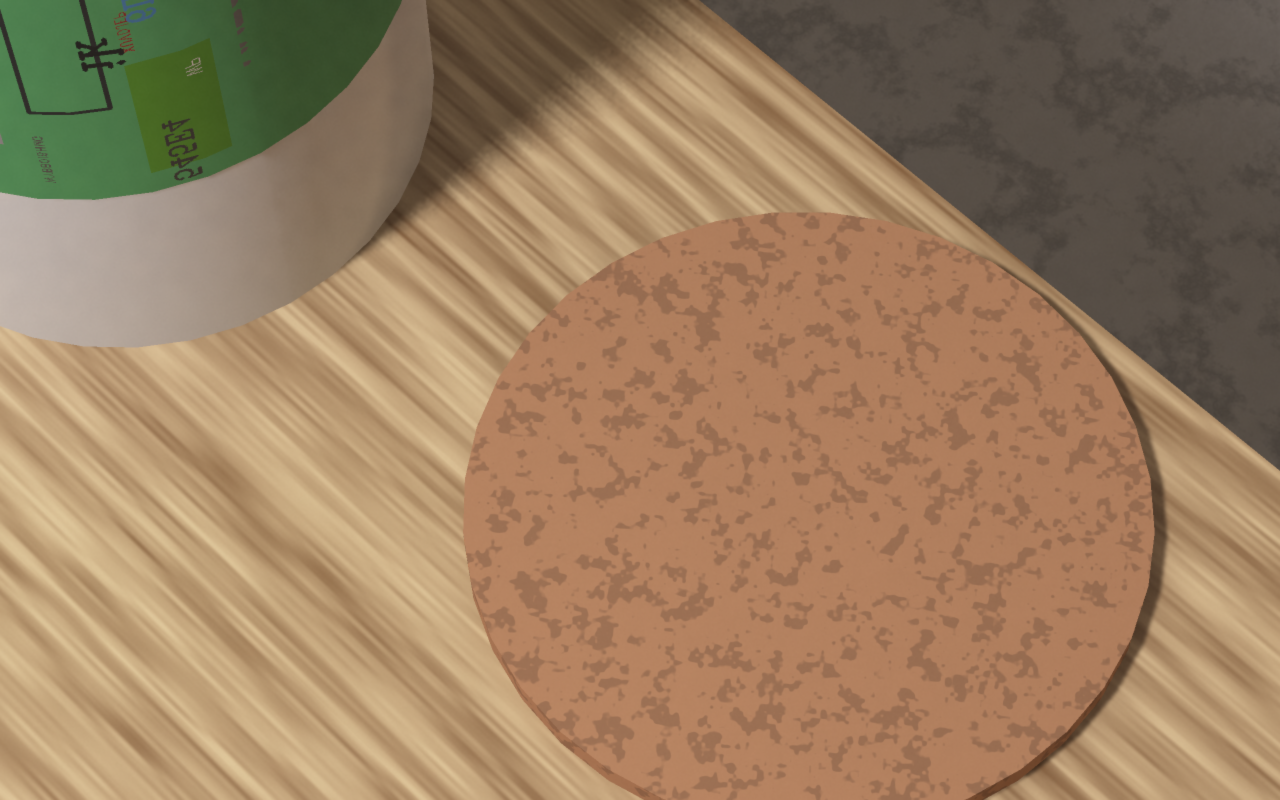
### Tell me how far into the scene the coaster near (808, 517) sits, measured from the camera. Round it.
Somewhere near 45 cm.

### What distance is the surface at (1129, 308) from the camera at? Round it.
Its depth is about 155 cm.

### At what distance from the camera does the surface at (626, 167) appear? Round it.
Approximately 49 cm.

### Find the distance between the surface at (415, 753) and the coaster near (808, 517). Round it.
Around 6 cm, point to point.

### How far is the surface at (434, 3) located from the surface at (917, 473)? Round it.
approx 11 cm

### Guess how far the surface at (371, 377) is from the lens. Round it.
Looks like 47 cm.

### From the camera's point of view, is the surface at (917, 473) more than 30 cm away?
yes

